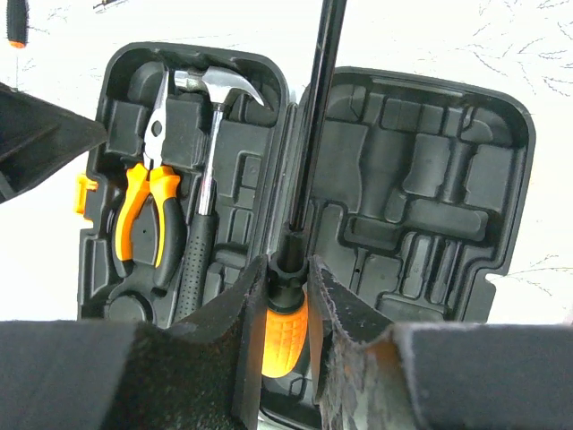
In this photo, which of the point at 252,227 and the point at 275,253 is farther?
the point at 252,227

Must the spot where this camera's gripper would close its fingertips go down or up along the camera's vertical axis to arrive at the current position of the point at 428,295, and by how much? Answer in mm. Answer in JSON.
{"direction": "down", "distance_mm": 31}

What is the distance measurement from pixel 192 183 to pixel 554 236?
0.256 meters

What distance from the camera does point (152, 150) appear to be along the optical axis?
264 mm

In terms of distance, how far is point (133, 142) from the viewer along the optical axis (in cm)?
26.3

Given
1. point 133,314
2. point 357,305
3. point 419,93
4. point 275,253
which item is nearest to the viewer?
point 357,305

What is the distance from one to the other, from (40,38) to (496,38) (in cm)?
36.4

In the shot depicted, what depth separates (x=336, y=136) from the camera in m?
0.243

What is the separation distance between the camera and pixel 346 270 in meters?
0.240

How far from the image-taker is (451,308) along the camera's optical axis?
22.5 cm

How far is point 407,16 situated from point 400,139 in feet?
0.284

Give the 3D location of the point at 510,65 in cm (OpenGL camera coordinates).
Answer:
(14.6, 10.1, -22.8)

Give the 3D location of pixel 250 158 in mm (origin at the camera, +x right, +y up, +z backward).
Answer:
(-28, 43, -249)

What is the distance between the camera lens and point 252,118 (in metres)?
0.252

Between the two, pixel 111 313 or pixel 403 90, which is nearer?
pixel 403 90

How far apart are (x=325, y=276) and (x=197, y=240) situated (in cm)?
17.2

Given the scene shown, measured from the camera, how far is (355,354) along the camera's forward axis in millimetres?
44

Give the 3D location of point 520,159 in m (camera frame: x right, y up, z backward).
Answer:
(0.137, 0.035, -0.206)

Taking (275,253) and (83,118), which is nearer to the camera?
(275,253)

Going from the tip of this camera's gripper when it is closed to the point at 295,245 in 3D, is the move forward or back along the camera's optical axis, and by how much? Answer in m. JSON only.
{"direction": "back", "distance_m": 0.026}

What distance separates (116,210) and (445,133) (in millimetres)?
248

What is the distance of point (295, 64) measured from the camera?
10.15 inches

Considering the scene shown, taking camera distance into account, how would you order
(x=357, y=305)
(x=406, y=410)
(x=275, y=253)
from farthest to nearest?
(x=275, y=253) > (x=357, y=305) > (x=406, y=410)

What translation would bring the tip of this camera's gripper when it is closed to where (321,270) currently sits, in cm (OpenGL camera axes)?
(1.2, 0.1, 2.9)

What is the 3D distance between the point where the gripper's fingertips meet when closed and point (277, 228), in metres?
0.098

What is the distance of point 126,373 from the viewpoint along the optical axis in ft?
0.102

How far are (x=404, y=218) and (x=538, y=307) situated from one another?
11.3 cm
